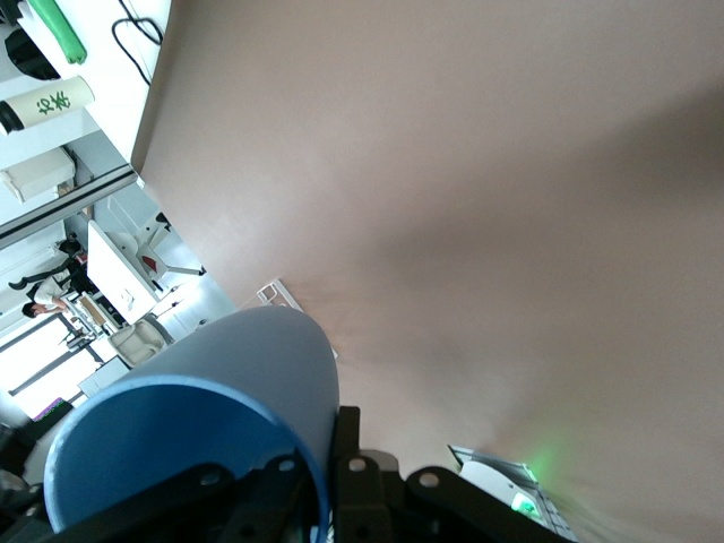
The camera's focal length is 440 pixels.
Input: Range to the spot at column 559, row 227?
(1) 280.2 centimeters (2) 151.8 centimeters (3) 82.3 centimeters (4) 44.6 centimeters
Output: (4)
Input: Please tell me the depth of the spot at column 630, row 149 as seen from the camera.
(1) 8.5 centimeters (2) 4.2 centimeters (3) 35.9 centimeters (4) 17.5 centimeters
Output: (3)
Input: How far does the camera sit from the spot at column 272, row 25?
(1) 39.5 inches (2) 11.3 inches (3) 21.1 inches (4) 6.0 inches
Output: (3)
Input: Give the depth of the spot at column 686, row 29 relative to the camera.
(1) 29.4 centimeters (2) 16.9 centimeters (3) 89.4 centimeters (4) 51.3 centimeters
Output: (1)
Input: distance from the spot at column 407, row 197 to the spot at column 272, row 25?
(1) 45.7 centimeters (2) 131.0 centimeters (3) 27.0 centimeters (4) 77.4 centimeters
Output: (3)
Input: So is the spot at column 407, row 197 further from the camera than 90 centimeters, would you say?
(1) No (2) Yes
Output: (1)
